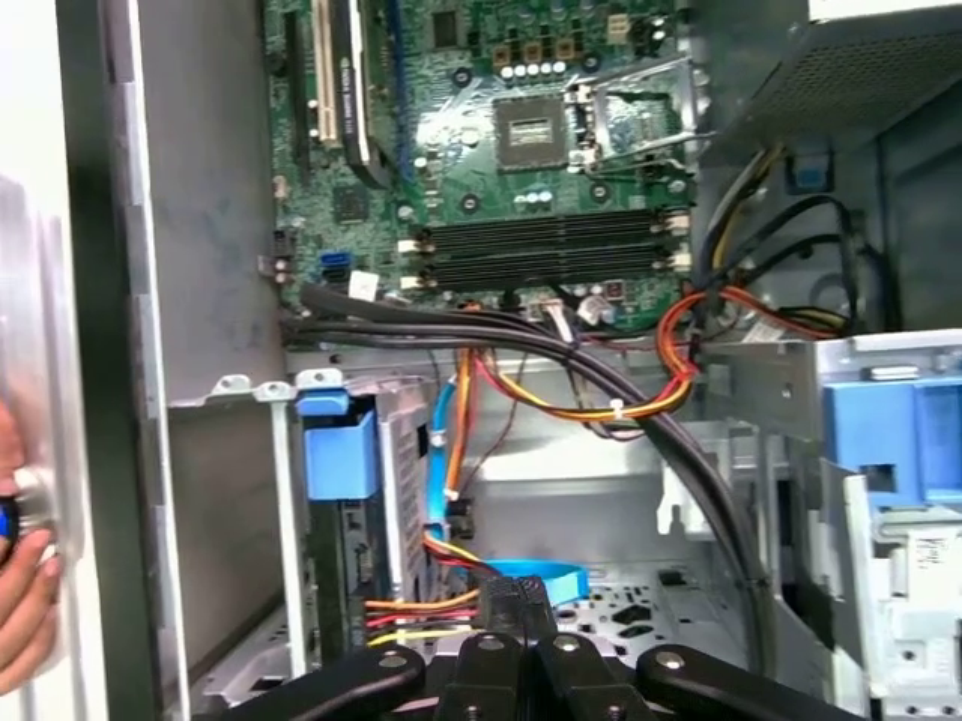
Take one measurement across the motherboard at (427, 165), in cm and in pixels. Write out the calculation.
Physical size ~ 24.3 cm
Endpoints: (274, 165), (686, 165)
Size in the image = 686 - 274 = 412 px
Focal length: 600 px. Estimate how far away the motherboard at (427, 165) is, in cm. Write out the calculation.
Depth = focal length * physical size / size in the image = 600 * 24.3 / 412 = 35.4 cm
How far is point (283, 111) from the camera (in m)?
0.36
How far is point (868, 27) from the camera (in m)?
0.20
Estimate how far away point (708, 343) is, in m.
0.30
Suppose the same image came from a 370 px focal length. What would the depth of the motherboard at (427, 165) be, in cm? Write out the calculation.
Depth = focal length * physical size / size in the image = 370 * 24.3 / 412 = 21.8 cm
